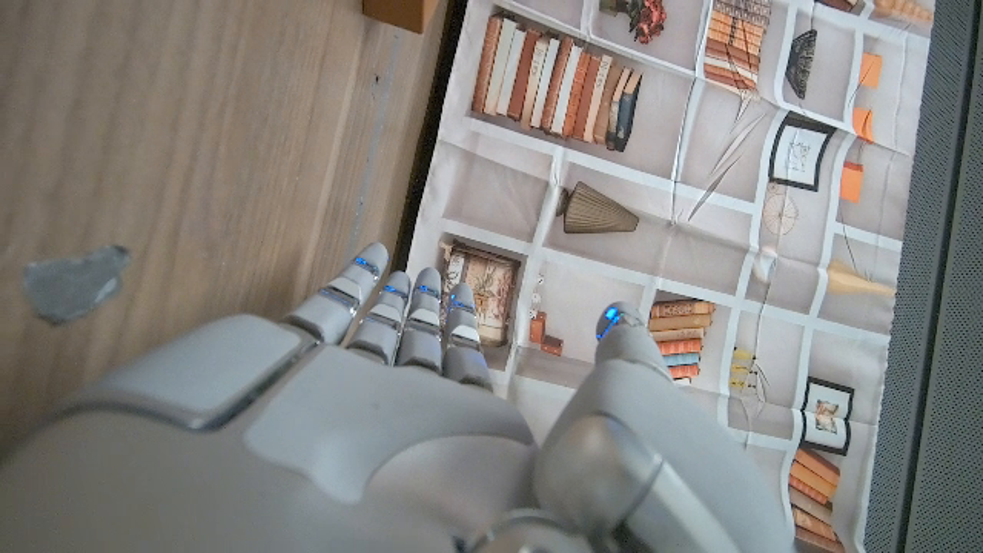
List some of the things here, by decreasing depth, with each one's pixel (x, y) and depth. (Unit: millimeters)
1. bookshelf print fabric sheet: [762, 177], 574 mm
2. brown cardboard box: [538, 321], 537 mm

